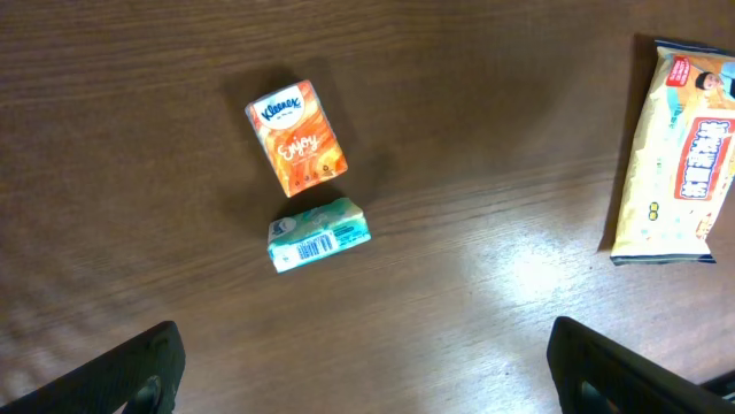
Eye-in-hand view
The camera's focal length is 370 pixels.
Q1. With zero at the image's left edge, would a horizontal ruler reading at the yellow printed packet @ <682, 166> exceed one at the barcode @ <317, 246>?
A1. Yes

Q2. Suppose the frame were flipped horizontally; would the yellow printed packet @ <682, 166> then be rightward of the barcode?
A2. No

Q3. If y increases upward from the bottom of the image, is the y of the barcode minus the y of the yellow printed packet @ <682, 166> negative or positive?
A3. Negative

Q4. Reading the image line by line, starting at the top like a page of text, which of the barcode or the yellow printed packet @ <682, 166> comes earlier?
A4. The yellow printed packet

